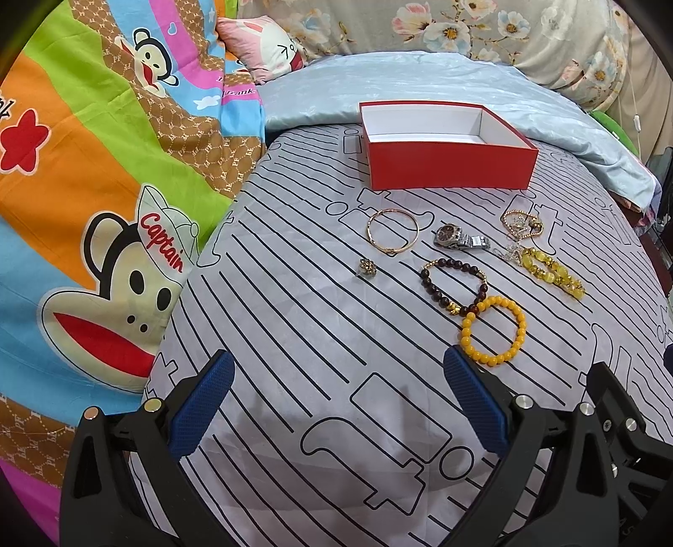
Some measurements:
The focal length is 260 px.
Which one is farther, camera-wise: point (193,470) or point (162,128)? Point (162,128) is farther.
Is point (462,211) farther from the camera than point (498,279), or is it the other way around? Point (462,211), by depth.
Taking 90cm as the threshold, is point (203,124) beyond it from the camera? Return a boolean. false
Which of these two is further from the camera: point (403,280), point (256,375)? That would be point (403,280).
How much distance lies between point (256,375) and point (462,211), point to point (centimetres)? My estimate is 26.8cm.
